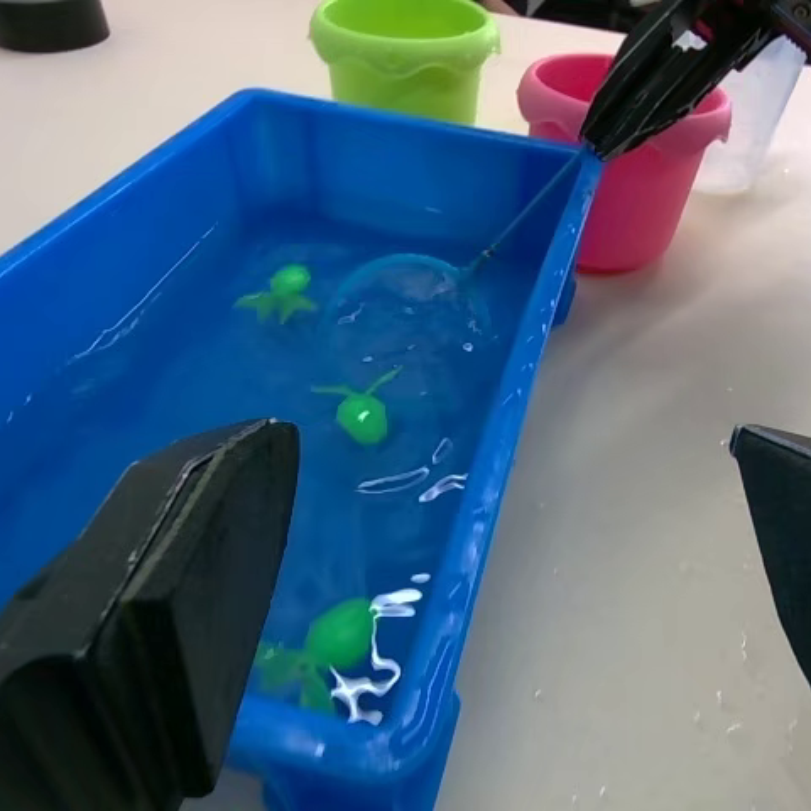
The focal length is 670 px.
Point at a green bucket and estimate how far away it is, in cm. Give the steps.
Location: (396, 54)
Endpoints: (325, 61), (482, 61)
Apparent span = 482 - 325 = 157 px
Actual span: about 8.6 cm
Distance = focal length * actual span / apparent span = 670 * 8.6 / 157 = 36.7 cm
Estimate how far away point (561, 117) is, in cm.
34.1
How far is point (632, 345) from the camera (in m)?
0.35
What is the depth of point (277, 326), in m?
0.30
